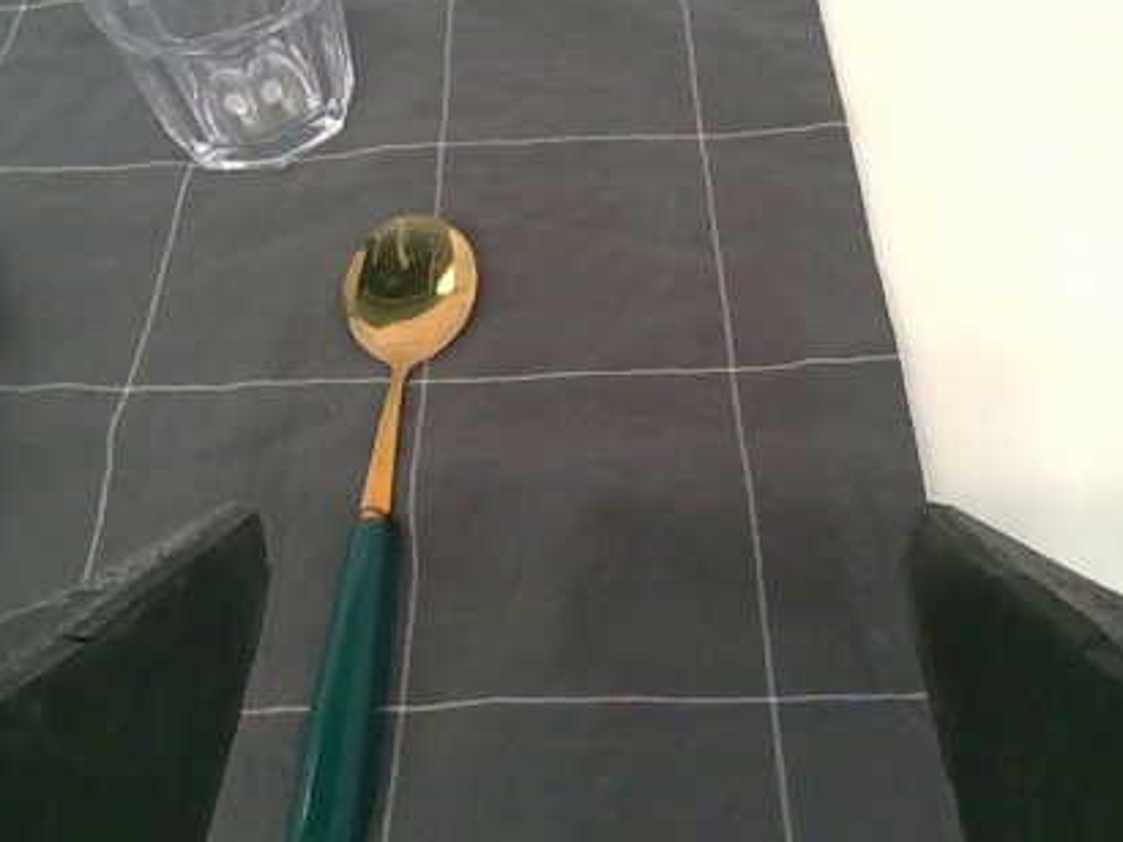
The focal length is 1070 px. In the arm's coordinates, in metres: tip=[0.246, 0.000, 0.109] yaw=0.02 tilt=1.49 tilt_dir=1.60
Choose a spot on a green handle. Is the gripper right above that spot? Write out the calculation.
Green handle: pixel (334, 772)
Spot straight below the gripper: (624, 749)
Error right in the image ≈ -0.063 m
Error up in the image ≈ -0.005 m
Image right, in the arm's axes = (cos(yaw), sin(yaw)) = (cos(0.02), sin(0.02)) = (1.000, 0.020)
Image up, in the arm's axes = (-sin(yaw), cos(yaw)) = (-0.020, 1.000)
Move = error right × image right + error up × image up = -0.063 × (1.000, 0.020) + (-0.005) × (-0.020, 1.000) = (-0.063, -0.006) m
Target = tip + move = (0.246, 0.000) + (-0.063, -0.006) = (0.183, -0.006) m
Length of the move = √((-0.063)² + (-0.006)²) = 0.063 m
Lined up (within 0.02 m)? 0.063 ≥ 0.02, so no
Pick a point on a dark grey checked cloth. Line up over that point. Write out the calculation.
Dark grey checked cloth: pixel (670, 835)
Spot straight below the gripper: (624, 749)
Error right in the image ≈ 0.010 m
Error up in the image ≈ -0.018 m
Image right, in the arm's axes = (cos(yaw), sin(yaw)) = (cos(0.02), sin(0.02)) = (1.000, 0.020)
Image up, in the arm's axes = (-sin(yaw), cos(yaw)) = (-0.020, 1.000)
Move = error right × image right + error up × image up = 0.010 × (1.000, 0.020) + (-0.018) × (-0.020, 1.000) = (0.010, -0.018) m
Target = tip + move = (0.246, 0.000) + (0.010, -0.018) = (0.256, -0.018) m
Length of the move = √(0.010² + (-0.018)²) = 0.021 m
Lined up before the move (within 0.02 m)? 0.021 ≥ 0.02, so no
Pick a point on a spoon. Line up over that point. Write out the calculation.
Spoon: pixel (413, 269)
Spot straight below the gripper: (624, 749)
Error right in the image ≈ -0.055 m
Error up in the image ≈ 0.131 m
Image right, in the arm's axes = (cos(yaw), sin(yaw)) = (cos(0.02), sin(0.02)) = (1.000, 0.020)
Image up, in the arm's axes = (-sin(yaw), cos(yaw)) = (-0.020, 1.000)
Move = error right × image right + error up × image up = -0.055 × (1.000, 0.020) + 0.131 × (-0.020, 1.000) = (-0.058, 0.130) m
Target = tip + move = (0.246, 0.000) + (-0.058, 0.130) = (0.188, 0.130) m
Length of the move = √((-0.058)² + 0.130²) = 0.142 m
Lined up before the move (within 0.02 m)? 0.142 ≥ 0.02, so no
